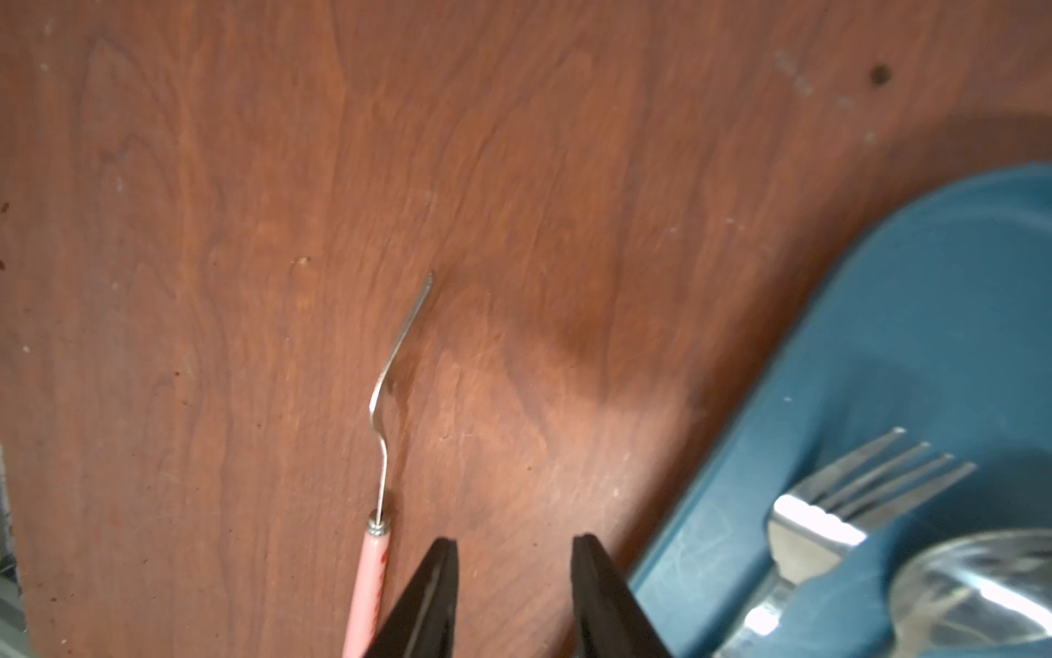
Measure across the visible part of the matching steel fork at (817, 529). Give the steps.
Real size ~ 2.5 cm
Opposite edges: (787, 492), (842, 559)
Apparent size = sqrt((842 - 787)**2 + (559 - 492)**2) = 87 px
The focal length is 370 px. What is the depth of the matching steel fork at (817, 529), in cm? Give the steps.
Distance from the camera = focal length * real size / apparent size = 370 * 2.5 / 87 = 10.6 cm
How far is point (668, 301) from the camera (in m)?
0.111
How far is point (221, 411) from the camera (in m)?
0.164
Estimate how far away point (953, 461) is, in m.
0.102
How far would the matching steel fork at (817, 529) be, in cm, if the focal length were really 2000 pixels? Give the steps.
Distance from the camera = focal length * real size / apparent size = 2000 * 2.5 / 87 = 57.5 cm
